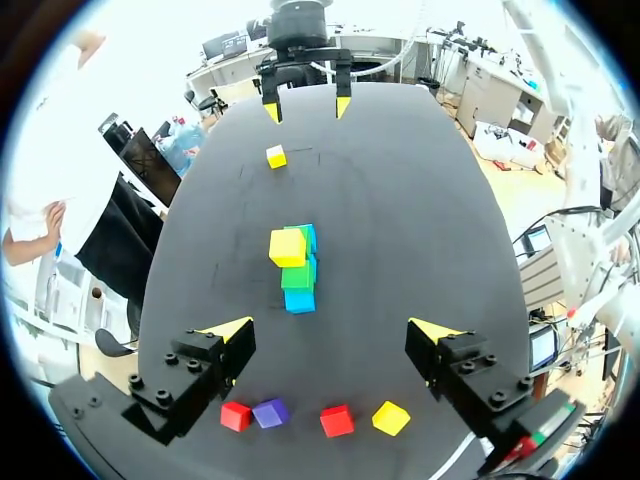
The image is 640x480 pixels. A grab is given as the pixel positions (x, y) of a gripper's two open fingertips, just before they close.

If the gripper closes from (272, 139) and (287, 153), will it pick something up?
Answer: No

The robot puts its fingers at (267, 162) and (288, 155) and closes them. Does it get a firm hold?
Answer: Yes

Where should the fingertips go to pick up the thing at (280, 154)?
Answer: [[265, 164], [290, 155]]

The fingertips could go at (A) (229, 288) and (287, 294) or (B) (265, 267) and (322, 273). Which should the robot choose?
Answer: B

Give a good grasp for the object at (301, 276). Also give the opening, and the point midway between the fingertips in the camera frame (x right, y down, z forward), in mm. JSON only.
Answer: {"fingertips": [[269, 274], [318, 270]], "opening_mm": 55, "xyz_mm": [-39, 30, 222]}

